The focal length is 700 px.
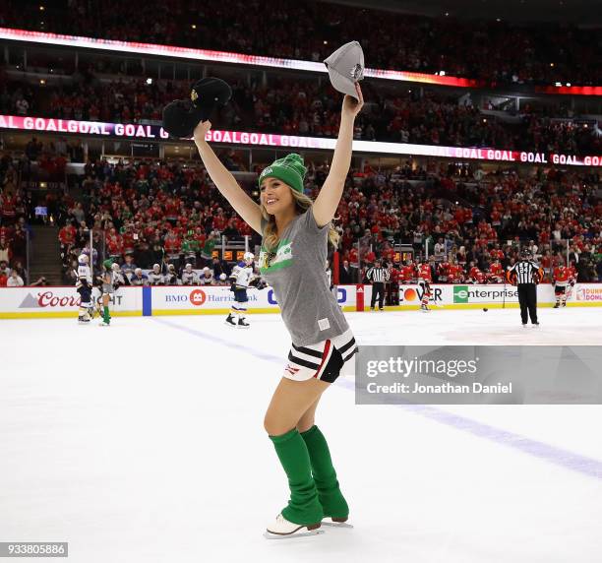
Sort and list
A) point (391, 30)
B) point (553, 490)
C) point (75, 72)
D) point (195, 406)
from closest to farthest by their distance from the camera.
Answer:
1. point (553, 490)
2. point (195, 406)
3. point (75, 72)
4. point (391, 30)

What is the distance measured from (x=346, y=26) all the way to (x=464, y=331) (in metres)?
27.2

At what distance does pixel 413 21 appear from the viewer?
3909 centimetres

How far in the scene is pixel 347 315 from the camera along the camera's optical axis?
60.7ft

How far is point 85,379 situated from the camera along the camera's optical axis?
791 centimetres

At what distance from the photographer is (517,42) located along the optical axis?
39812 mm

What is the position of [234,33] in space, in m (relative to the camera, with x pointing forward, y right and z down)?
(32.91, -3.12, -11.62)

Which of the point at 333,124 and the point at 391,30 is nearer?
the point at 333,124

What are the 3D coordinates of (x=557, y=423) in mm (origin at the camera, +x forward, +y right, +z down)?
(5547, 2030, 1126)

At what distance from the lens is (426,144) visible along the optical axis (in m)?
32.7

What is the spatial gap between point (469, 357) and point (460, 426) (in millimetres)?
4164

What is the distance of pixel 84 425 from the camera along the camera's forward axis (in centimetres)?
549

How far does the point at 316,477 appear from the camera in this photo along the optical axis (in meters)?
3.26

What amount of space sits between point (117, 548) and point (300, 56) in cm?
3272

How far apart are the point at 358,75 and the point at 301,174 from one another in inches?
20.2

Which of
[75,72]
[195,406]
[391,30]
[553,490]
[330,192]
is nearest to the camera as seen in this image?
[330,192]

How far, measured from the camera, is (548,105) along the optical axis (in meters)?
40.6

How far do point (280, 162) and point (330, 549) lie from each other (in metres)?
1.66

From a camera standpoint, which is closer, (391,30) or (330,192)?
(330,192)

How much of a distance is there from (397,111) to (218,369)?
27564mm

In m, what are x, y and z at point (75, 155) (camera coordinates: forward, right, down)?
(25.56, -8.24, -4.61)

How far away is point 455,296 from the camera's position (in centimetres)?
2112

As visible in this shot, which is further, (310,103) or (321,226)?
(310,103)
